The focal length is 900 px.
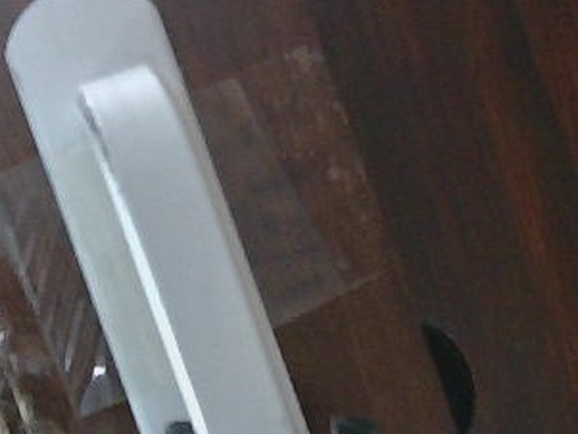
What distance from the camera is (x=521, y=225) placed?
0.767ft

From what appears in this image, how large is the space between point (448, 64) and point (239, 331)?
11.4cm

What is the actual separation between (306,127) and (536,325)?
0.282ft

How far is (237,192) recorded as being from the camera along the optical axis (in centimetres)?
18.8

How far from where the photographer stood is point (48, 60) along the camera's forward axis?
156 mm

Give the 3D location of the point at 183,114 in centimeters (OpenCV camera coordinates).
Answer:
(-1.8, -1.7, 14.9)

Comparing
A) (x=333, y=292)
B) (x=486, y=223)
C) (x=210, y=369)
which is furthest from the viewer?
(x=486, y=223)

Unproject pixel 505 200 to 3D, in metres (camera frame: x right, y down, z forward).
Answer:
(0.054, -0.004, 0.233)

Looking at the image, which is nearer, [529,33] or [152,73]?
[152,73]

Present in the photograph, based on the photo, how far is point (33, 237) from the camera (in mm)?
183

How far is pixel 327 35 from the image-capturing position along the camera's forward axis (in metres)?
0.224

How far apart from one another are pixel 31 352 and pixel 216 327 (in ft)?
0.194

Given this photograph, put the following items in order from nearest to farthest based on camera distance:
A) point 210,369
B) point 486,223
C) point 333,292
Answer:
point 210,369, point 333,292, point 486,223

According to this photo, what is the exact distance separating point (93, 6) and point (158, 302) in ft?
0.178

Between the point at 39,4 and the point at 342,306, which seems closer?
the point at 39,4

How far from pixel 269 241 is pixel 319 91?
1.32 inches

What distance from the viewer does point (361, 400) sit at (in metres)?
0.193

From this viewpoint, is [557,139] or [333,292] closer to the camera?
[333,292]

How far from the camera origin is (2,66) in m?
0.184

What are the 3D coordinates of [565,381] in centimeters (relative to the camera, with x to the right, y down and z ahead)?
(7.0, 4.2, 23.5)

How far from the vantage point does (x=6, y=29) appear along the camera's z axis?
18.4cm

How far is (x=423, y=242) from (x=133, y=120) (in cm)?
10.4

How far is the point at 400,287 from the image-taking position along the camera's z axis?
195 mm
